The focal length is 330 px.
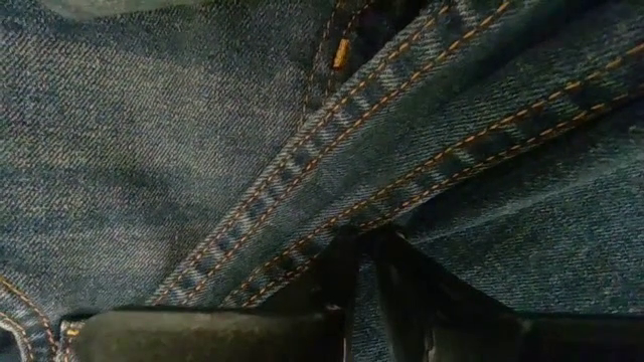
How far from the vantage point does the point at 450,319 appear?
2.11 inches

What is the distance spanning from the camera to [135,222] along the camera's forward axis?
0.348ft

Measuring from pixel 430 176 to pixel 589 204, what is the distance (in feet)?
0.191

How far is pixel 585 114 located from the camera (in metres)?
0.090

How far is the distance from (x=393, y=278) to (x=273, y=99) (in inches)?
2.50

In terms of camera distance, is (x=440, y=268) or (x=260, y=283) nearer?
(x=440, y=268)

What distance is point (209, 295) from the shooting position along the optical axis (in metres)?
0.111

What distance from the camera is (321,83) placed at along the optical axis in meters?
0.102

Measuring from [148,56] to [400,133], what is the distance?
78 millimetres

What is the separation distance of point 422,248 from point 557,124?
0.054m

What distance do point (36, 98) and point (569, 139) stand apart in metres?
0.157

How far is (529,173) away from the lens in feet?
0.327

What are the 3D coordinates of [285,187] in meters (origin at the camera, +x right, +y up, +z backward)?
(-0.012, -0.001, -0.101)

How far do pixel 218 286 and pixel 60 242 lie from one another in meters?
0.053

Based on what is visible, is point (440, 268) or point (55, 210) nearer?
point (440, 268)

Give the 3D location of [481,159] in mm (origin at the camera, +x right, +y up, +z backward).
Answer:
(46, 7, -96)

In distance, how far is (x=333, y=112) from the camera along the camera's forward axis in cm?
9.7

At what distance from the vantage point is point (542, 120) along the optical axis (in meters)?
0.091

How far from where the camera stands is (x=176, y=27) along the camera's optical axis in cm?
9.2

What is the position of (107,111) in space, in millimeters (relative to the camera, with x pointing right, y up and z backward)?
(-65, 22, -97)
